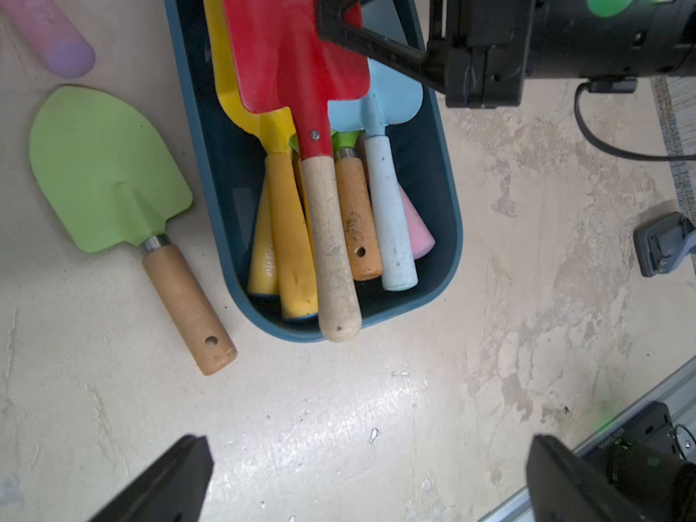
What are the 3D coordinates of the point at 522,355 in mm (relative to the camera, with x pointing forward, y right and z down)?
(348, 175, 88)

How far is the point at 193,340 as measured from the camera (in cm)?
21.9

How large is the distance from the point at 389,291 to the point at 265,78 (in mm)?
149

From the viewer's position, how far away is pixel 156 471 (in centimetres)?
8.3

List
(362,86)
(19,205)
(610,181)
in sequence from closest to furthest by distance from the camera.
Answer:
(362,86), (19,205), (610,181)

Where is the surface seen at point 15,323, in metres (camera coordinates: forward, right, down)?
(0.218, -0.190, 0.033)

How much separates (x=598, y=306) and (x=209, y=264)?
16.16 inches

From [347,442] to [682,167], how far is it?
1.996 ft

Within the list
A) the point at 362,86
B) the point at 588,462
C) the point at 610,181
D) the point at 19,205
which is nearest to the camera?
the point at 362,86

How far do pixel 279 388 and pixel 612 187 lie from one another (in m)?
0.439

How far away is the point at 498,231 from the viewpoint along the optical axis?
0.348m

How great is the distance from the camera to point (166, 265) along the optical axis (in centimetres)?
22.6

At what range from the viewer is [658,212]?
0.446 metres

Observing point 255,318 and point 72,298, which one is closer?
point 255,318

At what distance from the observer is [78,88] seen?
9.11 inches

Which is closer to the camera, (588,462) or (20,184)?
(20,184)

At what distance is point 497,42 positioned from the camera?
0.393 ft

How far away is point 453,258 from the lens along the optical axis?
24.7cm

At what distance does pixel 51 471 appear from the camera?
0.722 ft

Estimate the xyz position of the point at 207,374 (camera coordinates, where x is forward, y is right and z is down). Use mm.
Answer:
(220, -83, 63)

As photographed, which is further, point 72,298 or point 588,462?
point 588,462

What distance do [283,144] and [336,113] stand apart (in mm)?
42

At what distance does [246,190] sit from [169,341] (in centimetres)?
10.9
